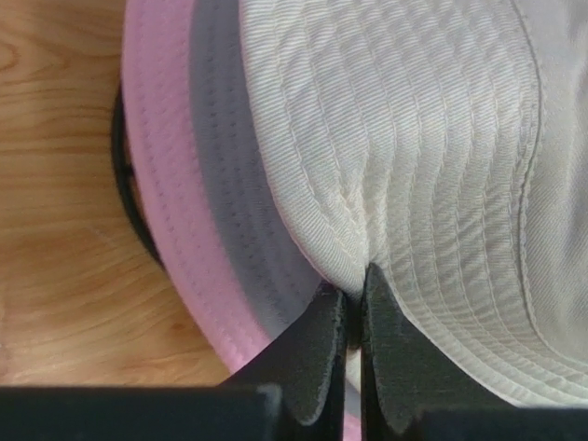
1. Estimate the real-world distance between the surface at (35, 213) and the surface at (559, 372).
About 187 millimeters.
2. Let me know the depth of the surface at (559, 372).
About 164 millimeters.
3. Depth to the surface at (253, 234), please.
About 149 millimeters.
